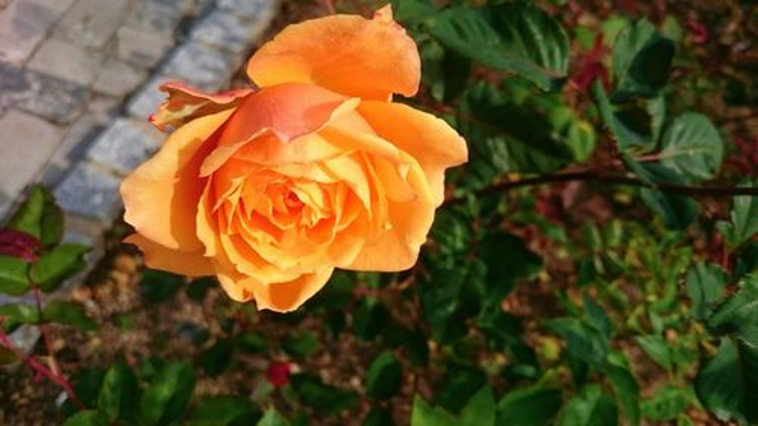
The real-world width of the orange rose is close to 0.089 meters.
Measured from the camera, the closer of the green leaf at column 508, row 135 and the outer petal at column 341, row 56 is the outer petal.
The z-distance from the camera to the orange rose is 0.314 meters.
